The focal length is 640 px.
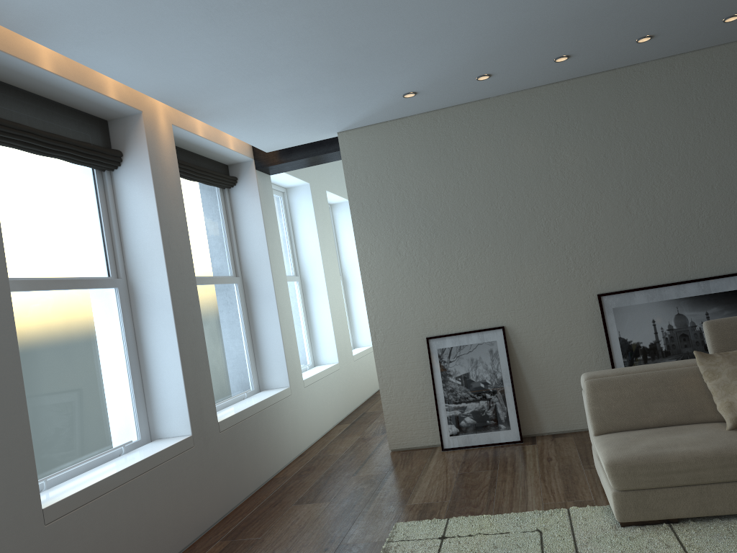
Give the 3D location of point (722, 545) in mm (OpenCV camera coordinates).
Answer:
(1645, 1250, 2969)

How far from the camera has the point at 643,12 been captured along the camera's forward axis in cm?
425

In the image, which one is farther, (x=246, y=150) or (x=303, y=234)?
(x=303, y=234)

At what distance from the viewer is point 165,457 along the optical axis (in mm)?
4118

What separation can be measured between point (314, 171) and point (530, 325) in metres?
4.06

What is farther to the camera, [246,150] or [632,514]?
[246,150]

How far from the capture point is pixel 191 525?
4284mm

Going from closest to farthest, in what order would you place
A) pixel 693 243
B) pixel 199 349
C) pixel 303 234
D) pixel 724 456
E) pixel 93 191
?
pixel 724 456
pixel 93 191
pixel 199 349
pixel 693 243
pixel 303 234

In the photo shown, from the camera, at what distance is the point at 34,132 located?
376 cm

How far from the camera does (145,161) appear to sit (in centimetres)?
455

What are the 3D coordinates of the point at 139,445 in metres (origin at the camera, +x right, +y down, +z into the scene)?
(-1.58, 1.17, 4.42)

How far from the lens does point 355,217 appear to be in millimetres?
5931

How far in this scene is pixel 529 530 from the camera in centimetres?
352

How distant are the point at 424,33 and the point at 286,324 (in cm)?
348

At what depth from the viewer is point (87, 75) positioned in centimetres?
400

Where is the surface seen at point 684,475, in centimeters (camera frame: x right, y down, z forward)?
(161, 101, 325)

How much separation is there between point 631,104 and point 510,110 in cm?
99

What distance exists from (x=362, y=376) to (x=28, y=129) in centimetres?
613

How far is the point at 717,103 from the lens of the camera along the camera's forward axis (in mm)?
5222

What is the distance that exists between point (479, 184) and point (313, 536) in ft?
10.6

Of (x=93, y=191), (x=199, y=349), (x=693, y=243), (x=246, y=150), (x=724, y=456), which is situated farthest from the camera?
(x=246, y=150)

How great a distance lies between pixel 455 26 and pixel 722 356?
2.54 metres

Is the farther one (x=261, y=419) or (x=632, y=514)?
(x=261, y=419)
